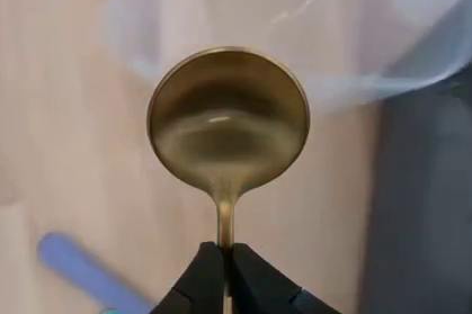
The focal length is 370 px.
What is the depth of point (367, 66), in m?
0.21
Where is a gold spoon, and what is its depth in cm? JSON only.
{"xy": [229, 117], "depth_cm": 9.5}
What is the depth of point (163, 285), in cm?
20.8
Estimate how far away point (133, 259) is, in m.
0.21
